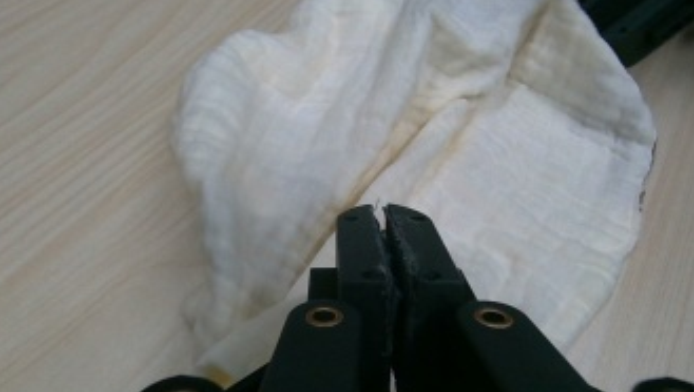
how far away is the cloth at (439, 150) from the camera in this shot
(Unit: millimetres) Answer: about 197 mm
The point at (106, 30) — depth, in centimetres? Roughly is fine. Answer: about 23 cm
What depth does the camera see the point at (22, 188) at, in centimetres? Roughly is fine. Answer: about 18 cm
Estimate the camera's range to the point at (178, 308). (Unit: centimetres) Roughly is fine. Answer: about 16 cm
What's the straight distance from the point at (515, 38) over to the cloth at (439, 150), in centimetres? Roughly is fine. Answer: about 7 cm
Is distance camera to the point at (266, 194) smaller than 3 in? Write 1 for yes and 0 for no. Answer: 0
